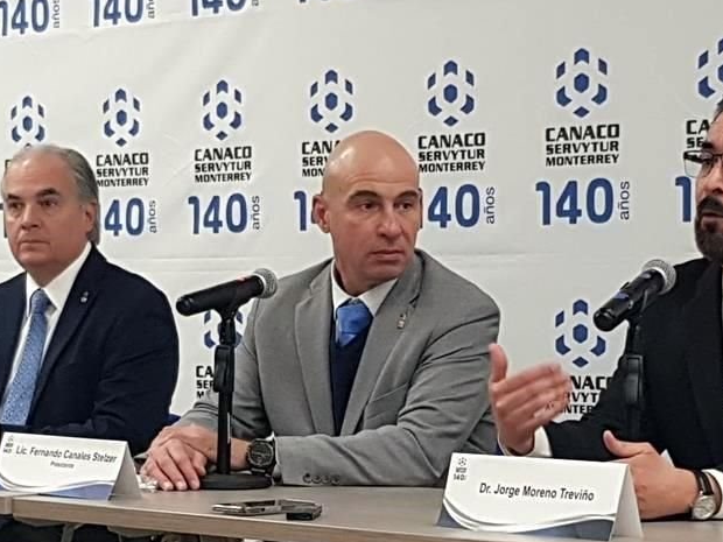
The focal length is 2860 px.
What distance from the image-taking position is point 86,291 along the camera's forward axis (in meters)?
6.58

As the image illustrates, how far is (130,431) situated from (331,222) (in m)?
0.72

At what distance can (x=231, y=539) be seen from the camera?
4.64 metres

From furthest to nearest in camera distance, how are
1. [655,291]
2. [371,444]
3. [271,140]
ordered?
[271,140], [371,444], [655,291]

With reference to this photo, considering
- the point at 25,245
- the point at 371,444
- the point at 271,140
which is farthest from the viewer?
the point at 271,140

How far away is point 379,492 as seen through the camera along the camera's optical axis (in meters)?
4.91

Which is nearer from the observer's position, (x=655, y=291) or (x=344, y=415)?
(x=655, y=291)

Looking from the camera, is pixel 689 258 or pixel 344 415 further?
pixel 689 258

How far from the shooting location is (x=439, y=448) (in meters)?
5.24

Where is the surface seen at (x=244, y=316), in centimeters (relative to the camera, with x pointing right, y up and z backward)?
(-33, -13, -802)

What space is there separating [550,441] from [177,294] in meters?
3.72

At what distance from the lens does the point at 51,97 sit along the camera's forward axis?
28.6ft

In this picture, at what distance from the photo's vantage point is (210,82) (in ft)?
26.7

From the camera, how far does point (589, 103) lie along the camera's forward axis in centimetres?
700

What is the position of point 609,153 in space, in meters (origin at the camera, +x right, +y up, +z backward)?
(0.60, 0.29, -6.95)

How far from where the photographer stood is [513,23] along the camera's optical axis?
7.21 meters

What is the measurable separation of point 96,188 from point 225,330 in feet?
6.89

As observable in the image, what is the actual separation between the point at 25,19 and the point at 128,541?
4162 mm

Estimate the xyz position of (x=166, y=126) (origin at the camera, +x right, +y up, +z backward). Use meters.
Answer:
(-0.56, 0.42, -8.27)

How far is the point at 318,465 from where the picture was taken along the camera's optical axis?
507cm

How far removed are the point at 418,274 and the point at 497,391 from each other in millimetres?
1306

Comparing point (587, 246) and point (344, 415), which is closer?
point (344, 415)

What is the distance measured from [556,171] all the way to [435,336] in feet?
5.63
